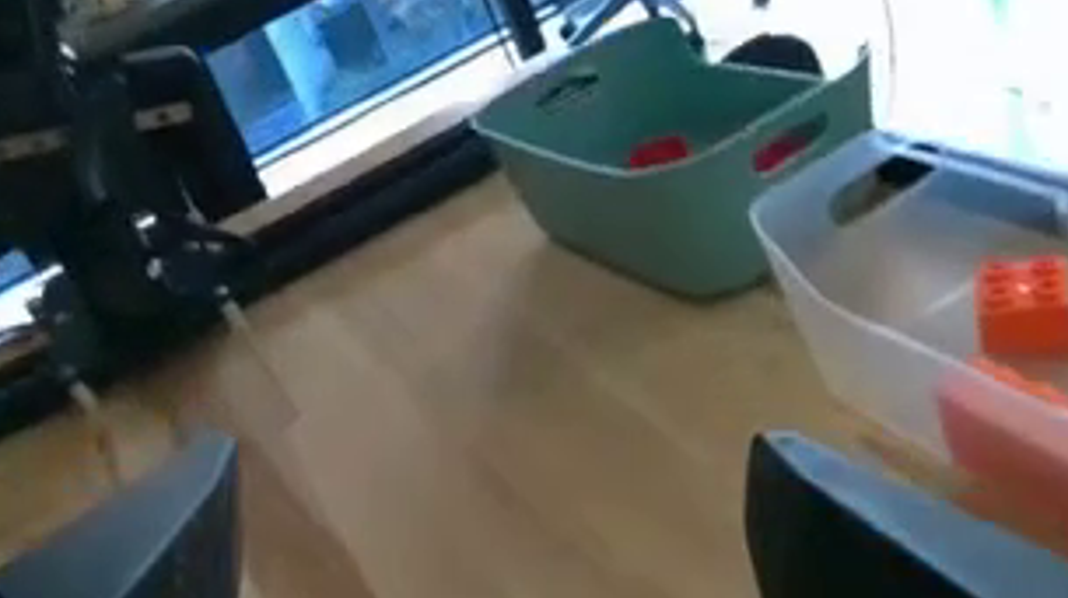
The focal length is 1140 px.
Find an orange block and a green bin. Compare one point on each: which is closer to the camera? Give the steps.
Orange block: at (1027, 288), depth ~ 41.5 cm
Green bin: at (625, 92), depth ~ 68.6 cm
Depths: 41.5 < 68.6
Answer: orange block
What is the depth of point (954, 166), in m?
0.514
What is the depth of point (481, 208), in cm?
75.3
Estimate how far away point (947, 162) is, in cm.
52.6
